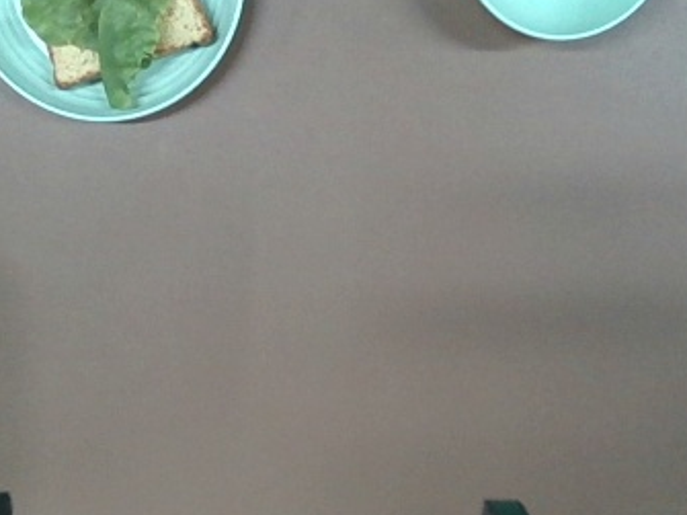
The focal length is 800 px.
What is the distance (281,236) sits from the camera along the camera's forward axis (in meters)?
0.591

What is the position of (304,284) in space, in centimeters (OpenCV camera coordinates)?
(-3.0, 2.0, 59.9)

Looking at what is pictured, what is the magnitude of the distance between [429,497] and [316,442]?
0.100m

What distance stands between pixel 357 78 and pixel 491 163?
114 millimetres

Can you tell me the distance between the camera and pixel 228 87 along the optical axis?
1.864ft

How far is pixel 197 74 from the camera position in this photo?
543 mm

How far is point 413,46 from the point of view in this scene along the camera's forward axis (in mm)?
566

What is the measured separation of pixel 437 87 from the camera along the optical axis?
0.572 m

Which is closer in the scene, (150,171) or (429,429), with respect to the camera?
(150,171)

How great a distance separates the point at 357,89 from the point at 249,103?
0.079 m

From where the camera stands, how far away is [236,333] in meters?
0.605

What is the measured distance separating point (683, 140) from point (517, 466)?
0.903 feet

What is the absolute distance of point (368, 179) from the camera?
0.584 m

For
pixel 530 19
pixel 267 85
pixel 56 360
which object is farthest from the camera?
pixel 56 360

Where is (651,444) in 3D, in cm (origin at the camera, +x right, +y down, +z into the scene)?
(23.7, 14.4, 63.0)

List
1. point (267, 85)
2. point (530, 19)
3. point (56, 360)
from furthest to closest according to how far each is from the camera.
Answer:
point (56, 360), point (267, 85), point (530, 19)

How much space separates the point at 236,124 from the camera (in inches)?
22.59

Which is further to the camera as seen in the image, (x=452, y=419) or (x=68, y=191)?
(x=452, y=419)

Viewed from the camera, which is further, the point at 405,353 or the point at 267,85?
the point at 405,353

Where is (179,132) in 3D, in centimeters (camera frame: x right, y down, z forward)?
(-12.0, -9.1, 57.4)

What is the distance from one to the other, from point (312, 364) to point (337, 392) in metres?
0.030

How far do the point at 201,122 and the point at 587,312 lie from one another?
32.0 cm

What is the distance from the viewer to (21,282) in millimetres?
593
